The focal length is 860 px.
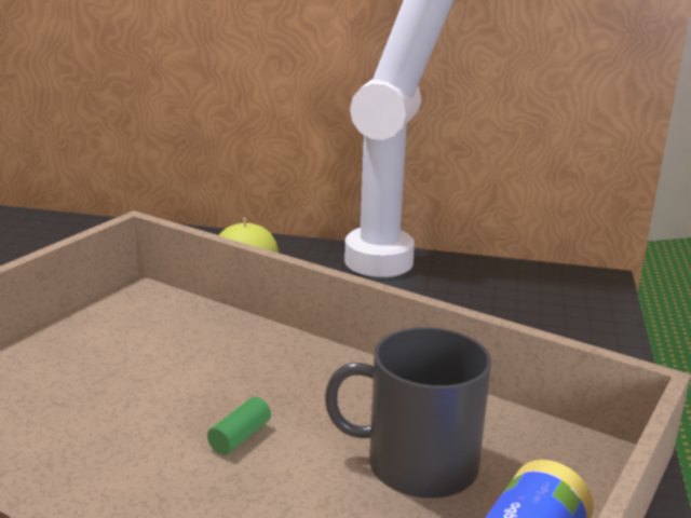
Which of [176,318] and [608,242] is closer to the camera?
[176,318]

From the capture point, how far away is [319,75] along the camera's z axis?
39.72 inches

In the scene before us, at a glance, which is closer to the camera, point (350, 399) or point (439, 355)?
point (439, 355)

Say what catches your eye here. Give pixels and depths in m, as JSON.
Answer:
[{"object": "mug", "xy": [421, 418], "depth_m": 0.618}, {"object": "cylinder", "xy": [239, 425], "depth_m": 0.687}]

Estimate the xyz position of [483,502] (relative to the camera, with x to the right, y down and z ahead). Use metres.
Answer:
(0.103, 0.182, 0.644)

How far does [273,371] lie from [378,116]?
0.301 m

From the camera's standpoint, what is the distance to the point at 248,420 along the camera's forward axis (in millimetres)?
695

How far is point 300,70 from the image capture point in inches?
39.81

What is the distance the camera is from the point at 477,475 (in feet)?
2.205

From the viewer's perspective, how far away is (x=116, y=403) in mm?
748

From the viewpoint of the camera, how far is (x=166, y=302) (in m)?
0.919

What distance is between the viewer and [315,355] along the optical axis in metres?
0.829

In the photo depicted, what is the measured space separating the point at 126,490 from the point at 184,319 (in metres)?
0.265

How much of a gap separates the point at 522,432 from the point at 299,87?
499 millimetres

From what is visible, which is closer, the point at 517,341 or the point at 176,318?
the point at 517,341

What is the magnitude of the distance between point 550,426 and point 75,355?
1.450 ft

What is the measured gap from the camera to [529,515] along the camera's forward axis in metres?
0.548

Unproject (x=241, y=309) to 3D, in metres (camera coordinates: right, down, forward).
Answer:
(-0.110, 0.053, 0.908)
